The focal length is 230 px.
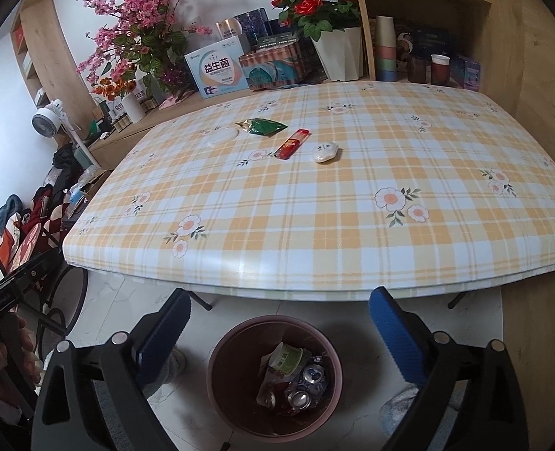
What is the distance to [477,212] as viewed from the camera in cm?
20.4

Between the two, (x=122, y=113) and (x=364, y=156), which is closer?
(x=364, y=156)

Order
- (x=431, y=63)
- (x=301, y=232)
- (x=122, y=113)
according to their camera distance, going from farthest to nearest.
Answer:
(x=122, y=113) → (x=431, y=63) → (x=301, y=232)

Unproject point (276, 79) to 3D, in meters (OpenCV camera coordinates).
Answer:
(-0.004, -0.497, 0.670)

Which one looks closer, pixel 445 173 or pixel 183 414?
pixel 445 173

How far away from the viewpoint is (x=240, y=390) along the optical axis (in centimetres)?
43.7

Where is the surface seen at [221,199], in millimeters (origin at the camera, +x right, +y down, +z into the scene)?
(-81, -37, 326)

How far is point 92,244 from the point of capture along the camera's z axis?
1.182 ft

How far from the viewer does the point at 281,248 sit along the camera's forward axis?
0.25 meters

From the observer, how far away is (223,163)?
38.9cm

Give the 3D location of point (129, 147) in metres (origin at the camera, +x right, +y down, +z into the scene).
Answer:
(-0.900, -0.474, 1.140)

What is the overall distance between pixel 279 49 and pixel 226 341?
0.82 m

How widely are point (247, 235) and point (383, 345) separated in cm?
54.3

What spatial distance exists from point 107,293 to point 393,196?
128.2 cm

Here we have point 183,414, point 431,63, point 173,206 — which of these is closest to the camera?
point 173,206

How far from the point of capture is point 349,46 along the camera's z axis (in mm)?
515

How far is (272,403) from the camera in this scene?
43.1 cm

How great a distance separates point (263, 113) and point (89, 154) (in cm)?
170.2

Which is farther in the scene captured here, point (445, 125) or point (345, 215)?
point (445, 125)

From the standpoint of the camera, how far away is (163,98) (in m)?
1.16

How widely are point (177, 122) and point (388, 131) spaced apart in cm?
63.7

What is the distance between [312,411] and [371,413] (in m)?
0.18

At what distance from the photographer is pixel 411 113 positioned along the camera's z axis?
37.3 cm
